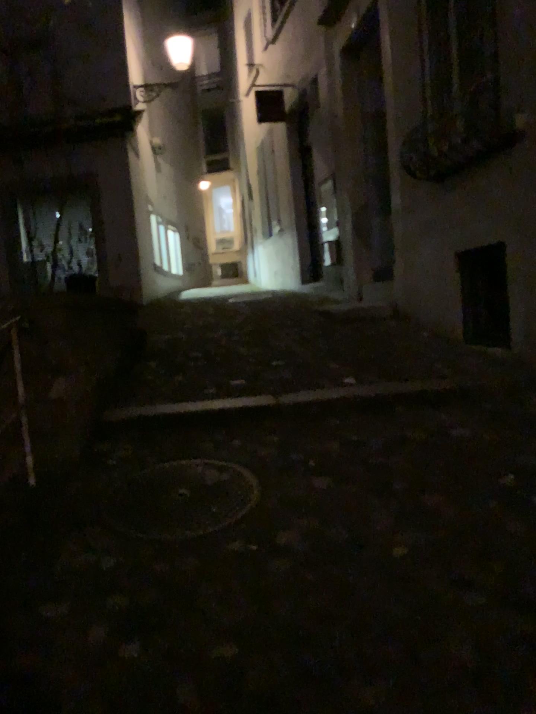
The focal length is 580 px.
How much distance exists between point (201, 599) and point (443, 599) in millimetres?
784

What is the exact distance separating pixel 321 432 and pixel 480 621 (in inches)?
59.0

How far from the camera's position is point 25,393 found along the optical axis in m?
2.86

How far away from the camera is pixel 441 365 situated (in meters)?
4.10

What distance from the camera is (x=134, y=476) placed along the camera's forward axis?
110 inches

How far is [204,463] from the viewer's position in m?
2.89

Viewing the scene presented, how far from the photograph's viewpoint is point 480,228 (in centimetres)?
426

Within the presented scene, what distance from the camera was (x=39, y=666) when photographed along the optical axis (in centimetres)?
166

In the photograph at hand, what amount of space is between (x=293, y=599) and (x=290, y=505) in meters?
0.60

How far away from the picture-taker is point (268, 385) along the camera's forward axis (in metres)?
3.91

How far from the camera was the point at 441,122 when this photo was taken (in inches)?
154

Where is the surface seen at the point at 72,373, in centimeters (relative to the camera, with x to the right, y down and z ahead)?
(-99, 13, 298)

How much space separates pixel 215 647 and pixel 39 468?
1460mm

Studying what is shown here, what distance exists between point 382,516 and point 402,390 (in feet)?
4.57

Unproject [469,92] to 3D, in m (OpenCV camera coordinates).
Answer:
(1.32, -1.68, 3.80)

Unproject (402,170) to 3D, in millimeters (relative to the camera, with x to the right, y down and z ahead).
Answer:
(1114, -1477, 4801)

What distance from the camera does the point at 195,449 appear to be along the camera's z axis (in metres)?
3.05
